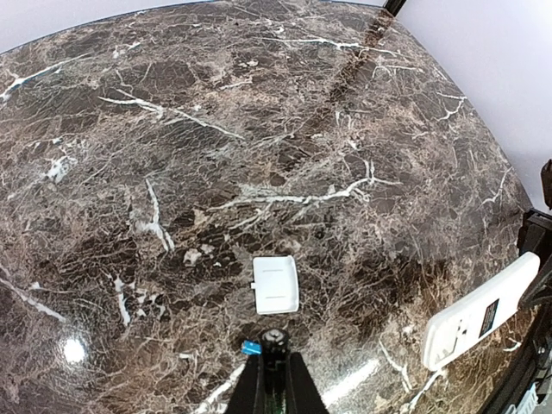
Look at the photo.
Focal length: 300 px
The surface at column 180, row 54 or the surface at column 268, row 305: which one is farther away from the camera? Answer: the surface at column 180, row 54
How far away from the viewer does the surface at column 466, row 173 sit, in cm? Answer: 39.0 centimeters
Kindly provide the distance between the surface at column 385, row 146 and the surface at column 452, row 290. Use cm. Answer: 19.9 centimeters
If I drew a straight line from the surface at column 342, row 132 to the surface at column 268, row 305, how long would it be, in cm? Answer: 22.0 centimeters
